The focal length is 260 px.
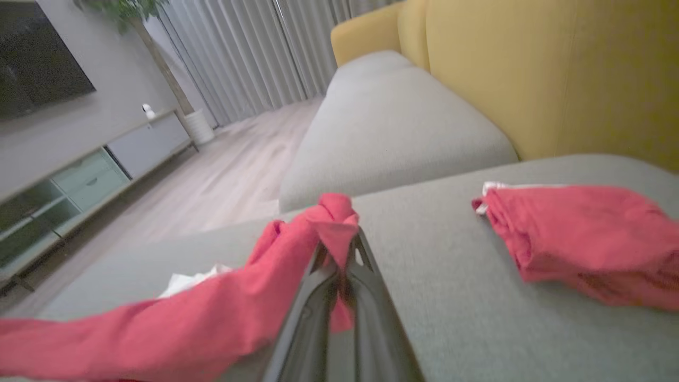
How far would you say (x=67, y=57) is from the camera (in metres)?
2.00

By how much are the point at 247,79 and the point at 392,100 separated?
10.820 ft

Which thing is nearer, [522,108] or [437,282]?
[437,282]

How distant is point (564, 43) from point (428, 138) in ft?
0.88

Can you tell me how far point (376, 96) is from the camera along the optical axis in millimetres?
988

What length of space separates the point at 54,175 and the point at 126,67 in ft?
5.26

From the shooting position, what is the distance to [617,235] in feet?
0.62

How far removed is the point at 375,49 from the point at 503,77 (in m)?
2.21

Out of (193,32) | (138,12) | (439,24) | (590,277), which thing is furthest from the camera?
(193,32)

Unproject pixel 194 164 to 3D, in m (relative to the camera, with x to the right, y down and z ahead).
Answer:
(-1.425, -0.470, 2.538)

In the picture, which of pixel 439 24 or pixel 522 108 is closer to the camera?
pixel 522 108

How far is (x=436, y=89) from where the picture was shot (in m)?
0.87

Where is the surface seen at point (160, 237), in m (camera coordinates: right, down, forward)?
(-1.003, 0.142, 1.445)

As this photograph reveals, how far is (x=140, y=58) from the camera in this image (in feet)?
8.97

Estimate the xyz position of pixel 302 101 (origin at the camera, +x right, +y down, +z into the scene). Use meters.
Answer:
(-0.507, -1.482, 3.487)

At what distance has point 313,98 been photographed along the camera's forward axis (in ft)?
11.23

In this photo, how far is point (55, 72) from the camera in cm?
189.1

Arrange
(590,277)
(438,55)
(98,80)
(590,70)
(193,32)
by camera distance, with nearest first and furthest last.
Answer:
1. (590,277)
2. (590,70)
3. (438,55)
4. (98,80)
5. (193,32)

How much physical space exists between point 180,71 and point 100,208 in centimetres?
231.3

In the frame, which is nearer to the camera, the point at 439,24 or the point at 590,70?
the point at 590,70

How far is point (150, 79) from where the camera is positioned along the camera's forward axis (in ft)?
9.24

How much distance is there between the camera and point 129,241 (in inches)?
60.41

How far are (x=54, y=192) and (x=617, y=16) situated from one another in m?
2.58
